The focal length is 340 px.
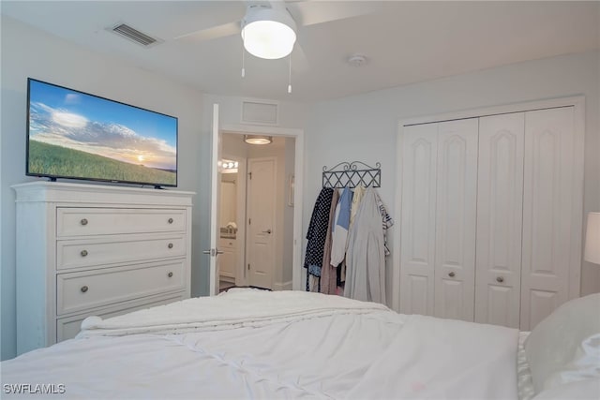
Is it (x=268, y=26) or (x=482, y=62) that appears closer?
(x=268, y=26)

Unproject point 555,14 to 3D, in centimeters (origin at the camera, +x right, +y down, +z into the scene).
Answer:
(145, -105, 190)

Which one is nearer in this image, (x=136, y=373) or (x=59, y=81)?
(x=136, y=373)

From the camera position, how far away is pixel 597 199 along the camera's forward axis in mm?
2262

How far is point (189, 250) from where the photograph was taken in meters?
2.67

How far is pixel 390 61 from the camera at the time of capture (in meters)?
2.54

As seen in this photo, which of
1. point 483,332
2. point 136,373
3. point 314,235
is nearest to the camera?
point 136,373

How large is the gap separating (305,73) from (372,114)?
0.84 metres

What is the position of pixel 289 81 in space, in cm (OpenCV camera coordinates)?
(-9, -98, 276)

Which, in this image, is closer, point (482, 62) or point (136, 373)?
point (136, 373)

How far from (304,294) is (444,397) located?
41.4 inches

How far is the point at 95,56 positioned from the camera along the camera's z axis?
247cm

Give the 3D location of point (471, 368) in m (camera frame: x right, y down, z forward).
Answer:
(0.51, 0.51, 1.00)

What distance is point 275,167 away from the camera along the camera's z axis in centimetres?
513

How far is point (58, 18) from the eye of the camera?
80.2 inches

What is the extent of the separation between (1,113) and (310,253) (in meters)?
2.54

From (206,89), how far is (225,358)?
2.71 metres

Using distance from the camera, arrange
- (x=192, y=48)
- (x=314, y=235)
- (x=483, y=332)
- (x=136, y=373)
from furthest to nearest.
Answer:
1. (x=314, y=235)
2. (x=192, y=48)
3. (x=483, y=332)
4. (x=136, y=373)

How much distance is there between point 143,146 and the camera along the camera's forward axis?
103 inches

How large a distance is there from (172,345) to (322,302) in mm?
769

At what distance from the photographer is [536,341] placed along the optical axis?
3.60ft

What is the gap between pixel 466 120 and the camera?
9.01 feet

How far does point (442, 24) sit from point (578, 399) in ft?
6.58
